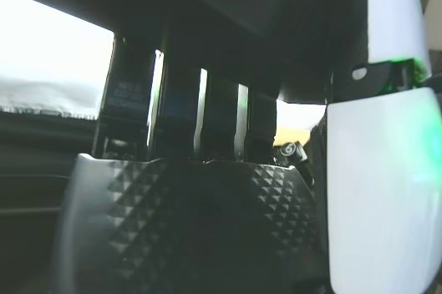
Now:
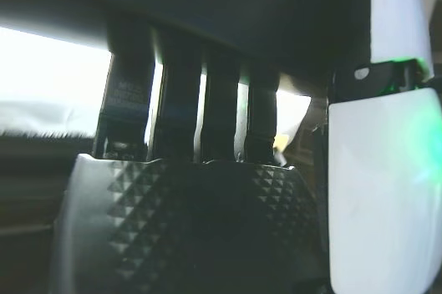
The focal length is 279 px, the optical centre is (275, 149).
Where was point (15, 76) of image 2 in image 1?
[54, 57]
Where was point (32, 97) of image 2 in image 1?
[68, 78]
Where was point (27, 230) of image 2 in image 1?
[51, 208]
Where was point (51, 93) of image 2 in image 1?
[86, 76]
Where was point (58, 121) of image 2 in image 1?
[90, 103]
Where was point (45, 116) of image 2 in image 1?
[78, 98]
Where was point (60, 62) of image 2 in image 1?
[96, 46]
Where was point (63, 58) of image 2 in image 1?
[100, 43]
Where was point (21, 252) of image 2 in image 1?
[44, 229]
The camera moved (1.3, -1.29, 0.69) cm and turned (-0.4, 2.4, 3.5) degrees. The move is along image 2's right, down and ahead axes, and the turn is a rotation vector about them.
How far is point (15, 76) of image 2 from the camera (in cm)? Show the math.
Match in image 1: (54, 57)
Lens distortion: too large to triangulate
Depth by eye ≈ 31.6 cm
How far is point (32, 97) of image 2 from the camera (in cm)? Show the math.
Match in image 1: (68, 78)
Lens distortion: too large to triangulate
Depth by eye ≈ 33.5 cm
